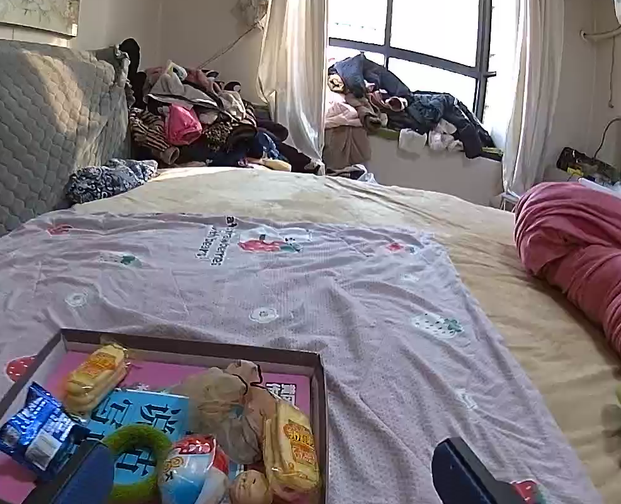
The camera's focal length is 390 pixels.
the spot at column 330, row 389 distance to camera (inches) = 15.0
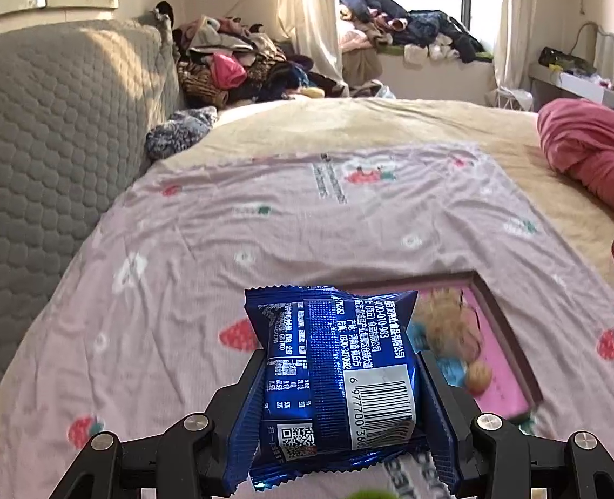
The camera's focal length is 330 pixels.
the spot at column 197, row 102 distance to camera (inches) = 58.8
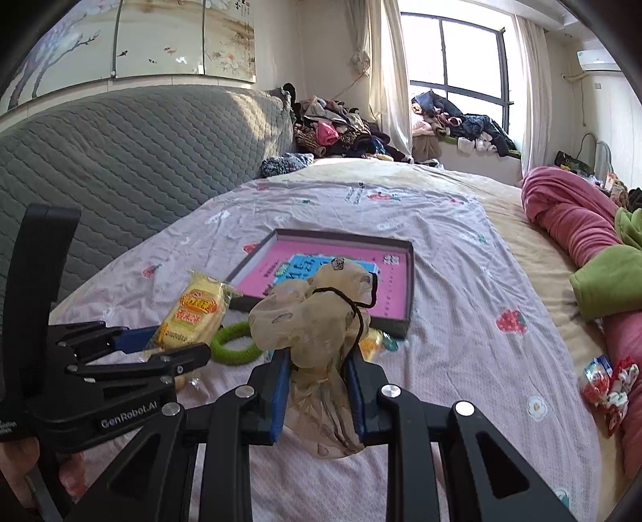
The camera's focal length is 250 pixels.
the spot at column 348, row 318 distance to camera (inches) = 4.0
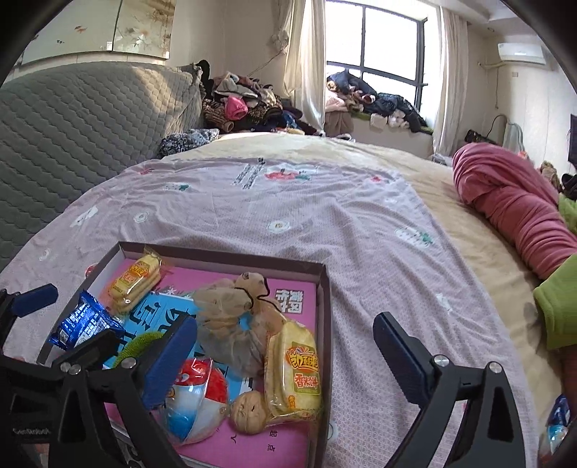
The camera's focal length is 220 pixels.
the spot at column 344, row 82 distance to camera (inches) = 78.4
